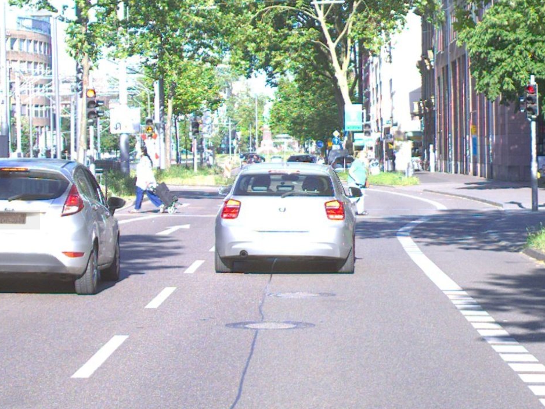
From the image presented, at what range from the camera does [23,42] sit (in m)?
36.9

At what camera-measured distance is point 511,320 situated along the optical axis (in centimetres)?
1881

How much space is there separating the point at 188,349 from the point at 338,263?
9110mm

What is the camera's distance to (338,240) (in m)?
24.4

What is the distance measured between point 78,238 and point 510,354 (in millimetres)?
6155

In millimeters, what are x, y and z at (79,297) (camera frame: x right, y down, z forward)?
(-2064, 986, 21299)

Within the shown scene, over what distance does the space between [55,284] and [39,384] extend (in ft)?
25.2

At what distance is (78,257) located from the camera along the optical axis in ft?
67.2

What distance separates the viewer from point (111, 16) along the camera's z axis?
2159 inches

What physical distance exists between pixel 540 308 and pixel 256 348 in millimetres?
5055

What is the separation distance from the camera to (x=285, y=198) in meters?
24.6

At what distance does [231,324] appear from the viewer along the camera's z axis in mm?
18201

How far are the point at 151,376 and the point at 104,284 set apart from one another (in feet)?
22.1

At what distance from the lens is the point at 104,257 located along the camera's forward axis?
67.7ft

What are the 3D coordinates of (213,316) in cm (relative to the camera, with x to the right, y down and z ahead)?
(-57, 106, 1910)

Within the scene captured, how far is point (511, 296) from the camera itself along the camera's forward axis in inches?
867

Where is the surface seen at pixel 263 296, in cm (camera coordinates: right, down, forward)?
(-10, 99, 2180)
